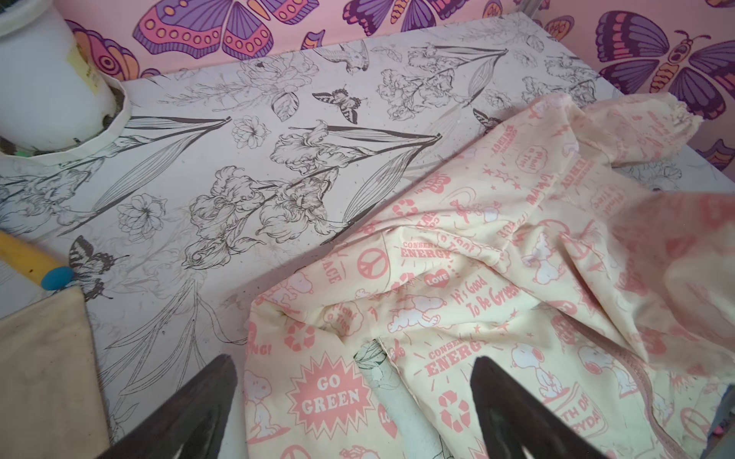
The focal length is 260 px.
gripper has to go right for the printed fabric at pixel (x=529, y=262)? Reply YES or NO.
YES.
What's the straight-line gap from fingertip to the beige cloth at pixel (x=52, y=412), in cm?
30.9 cm.
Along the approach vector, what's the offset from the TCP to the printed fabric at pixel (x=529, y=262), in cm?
18.9 cm.
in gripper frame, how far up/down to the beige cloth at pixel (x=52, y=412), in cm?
14.8 cm down.
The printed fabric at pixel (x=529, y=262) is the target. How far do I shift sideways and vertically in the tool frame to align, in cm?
20.6 cm right, then 8.6 cm down.
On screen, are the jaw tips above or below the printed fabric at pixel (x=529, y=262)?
Below.
